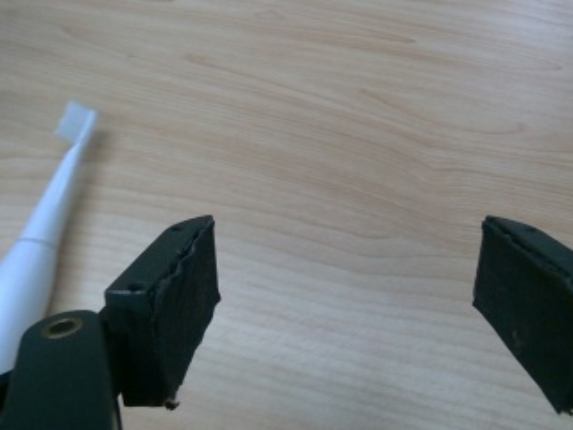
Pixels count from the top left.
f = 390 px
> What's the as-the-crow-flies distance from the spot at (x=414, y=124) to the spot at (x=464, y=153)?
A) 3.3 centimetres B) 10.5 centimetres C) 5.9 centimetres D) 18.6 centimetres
A
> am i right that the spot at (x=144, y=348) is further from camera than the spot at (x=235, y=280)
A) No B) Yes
A
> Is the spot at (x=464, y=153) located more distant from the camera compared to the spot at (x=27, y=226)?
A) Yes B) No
A
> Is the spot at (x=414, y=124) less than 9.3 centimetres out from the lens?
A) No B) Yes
A
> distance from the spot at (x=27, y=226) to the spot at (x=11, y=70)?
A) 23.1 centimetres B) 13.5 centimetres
B
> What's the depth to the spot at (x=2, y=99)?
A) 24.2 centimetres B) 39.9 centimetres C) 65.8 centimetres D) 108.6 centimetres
A
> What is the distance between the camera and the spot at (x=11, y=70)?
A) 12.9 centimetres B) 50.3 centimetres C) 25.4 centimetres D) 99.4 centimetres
C
